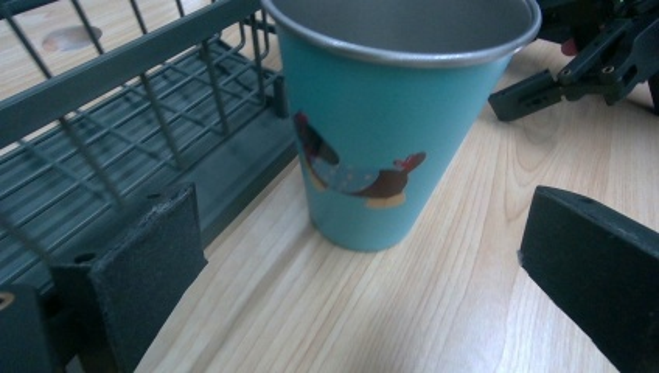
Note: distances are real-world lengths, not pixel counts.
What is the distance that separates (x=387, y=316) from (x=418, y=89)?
0.10 m

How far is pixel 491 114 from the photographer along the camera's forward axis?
0.25 m

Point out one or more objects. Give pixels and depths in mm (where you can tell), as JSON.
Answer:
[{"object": "cup", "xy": [389, 132], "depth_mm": 102}, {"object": "basket", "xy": [117, 132]}]

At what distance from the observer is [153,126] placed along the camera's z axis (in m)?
0.18

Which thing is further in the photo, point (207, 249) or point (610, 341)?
point (207, 249)

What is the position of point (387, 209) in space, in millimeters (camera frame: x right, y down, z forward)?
(24, 9, 138)

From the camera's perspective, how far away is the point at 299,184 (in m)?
0.20

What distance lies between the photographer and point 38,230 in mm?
138

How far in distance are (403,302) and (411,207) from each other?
0.05 metres

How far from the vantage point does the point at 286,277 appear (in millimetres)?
162

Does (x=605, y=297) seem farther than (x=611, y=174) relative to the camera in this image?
No

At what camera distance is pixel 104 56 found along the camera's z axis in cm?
9.4

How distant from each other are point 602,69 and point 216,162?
22.2cm

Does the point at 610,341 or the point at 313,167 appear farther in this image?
the point at 313,167

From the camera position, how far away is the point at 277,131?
204mm

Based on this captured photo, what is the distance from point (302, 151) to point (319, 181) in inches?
0.54

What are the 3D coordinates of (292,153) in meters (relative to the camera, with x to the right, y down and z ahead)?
(-0.023, -0.021, 0.210)

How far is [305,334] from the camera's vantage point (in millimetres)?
146
